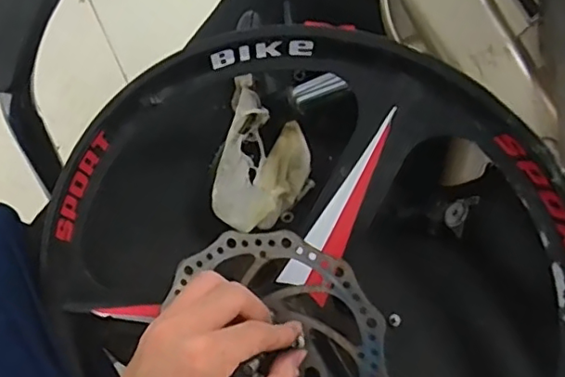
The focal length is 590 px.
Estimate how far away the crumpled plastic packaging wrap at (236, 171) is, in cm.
48.6
